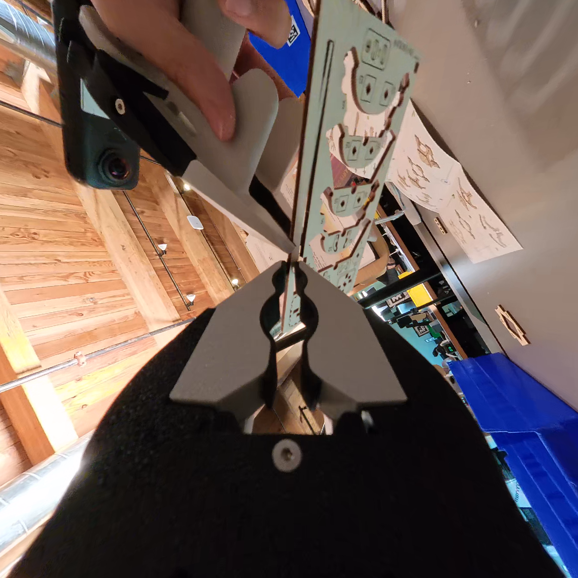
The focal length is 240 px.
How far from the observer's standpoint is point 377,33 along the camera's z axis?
10.5 centimetres

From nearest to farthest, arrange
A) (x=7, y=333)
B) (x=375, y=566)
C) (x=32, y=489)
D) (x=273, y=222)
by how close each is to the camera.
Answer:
1. (x=375, y=566)
2. (x=273, y=222)
3. (x=32, y=489)
4. (x=7, y=333)

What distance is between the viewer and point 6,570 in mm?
1175

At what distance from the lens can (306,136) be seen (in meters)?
0.107

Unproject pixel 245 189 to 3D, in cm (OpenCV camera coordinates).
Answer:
(-2.2, -5.1, 12.4)

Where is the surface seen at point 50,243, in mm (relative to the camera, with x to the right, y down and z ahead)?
(-2423, -467, 2466)

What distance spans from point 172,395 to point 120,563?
31 millimetres

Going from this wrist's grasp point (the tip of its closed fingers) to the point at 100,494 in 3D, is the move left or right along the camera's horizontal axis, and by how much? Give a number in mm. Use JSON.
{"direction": "left", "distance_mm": 36}

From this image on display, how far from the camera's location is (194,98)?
0.360 feet

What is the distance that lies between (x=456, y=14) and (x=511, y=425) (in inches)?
16.35

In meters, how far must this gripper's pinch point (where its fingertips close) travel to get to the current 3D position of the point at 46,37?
4.289

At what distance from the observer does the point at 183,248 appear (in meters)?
4.040

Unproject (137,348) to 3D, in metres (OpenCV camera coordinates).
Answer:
(-1.641, 0.642, 2.621)

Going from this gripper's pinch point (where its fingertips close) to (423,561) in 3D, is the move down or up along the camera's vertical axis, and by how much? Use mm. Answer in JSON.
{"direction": "down", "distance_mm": 57}

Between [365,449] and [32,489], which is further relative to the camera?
[32,489]

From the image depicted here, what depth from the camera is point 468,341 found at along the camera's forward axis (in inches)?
63.36

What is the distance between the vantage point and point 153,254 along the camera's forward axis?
3472 millimetres

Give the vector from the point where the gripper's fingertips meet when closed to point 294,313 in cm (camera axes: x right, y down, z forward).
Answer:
(0.4, 3.1, 1.8)

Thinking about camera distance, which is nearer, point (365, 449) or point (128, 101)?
point (365, 449)

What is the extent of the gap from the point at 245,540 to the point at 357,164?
159 millimetres

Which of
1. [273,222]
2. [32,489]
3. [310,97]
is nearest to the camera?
[310,97]

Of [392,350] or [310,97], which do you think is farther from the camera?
[310,97]

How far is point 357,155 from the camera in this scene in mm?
135

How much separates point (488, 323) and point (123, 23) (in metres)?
0.634

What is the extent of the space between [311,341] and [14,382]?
2158mm

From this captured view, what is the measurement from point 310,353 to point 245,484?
0.039m

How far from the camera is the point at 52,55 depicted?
100.58 inches
